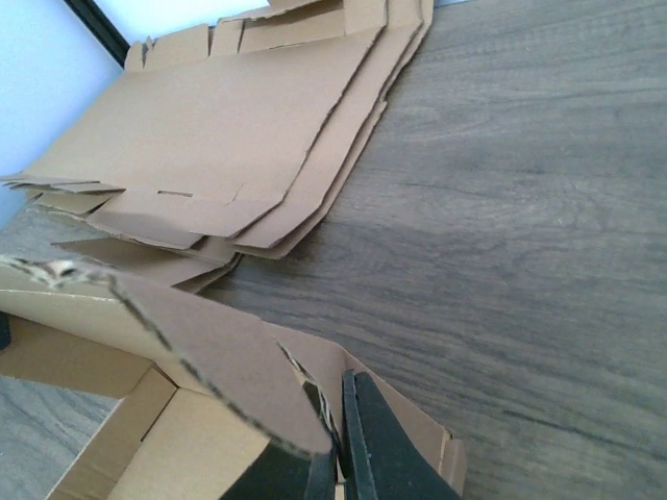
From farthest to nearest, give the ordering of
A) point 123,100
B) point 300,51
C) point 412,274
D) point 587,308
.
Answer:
1. point 123,100
2. point 300,51
3. point 412,274
4. point 587,308

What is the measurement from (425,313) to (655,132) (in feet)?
0.591

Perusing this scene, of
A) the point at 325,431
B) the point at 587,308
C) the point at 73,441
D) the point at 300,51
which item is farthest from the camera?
the point at 300,51

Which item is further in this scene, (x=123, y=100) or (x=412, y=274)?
(x=123, y=100)

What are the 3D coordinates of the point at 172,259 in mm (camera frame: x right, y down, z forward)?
(-133, 8, 338)

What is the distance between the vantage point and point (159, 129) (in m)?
0.535

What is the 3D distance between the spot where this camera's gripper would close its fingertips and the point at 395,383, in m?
0.139

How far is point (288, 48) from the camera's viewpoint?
52.1cm

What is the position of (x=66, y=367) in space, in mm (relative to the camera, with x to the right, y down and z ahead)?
(-136, 60, 207)

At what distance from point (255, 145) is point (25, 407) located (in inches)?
12.12

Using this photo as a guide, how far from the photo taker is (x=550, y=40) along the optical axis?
0.337m

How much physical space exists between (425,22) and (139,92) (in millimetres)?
468

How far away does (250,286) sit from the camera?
1.023ft

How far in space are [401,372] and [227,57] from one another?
532mm

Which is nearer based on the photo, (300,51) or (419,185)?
(419,185)

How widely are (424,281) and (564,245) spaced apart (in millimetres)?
81

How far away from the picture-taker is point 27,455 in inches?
11.96

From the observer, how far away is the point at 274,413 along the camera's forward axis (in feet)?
0.210

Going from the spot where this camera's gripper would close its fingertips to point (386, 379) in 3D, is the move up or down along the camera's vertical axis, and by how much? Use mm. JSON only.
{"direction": "down", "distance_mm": 38}

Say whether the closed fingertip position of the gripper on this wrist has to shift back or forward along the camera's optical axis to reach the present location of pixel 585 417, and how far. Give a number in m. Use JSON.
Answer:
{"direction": "forward", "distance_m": 0.085}

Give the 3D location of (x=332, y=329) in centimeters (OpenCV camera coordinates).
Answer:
(0.1, 5.1, 26.0)

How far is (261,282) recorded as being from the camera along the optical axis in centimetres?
31.0

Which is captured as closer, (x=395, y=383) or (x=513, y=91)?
(x=395, y=383)

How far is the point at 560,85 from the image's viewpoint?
0.994 ft

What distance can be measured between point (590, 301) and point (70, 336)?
0.878 ft

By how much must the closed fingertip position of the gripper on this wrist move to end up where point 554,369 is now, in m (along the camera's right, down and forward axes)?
(0.107, 0.024, 0.101)

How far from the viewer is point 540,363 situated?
20.0 centimetres
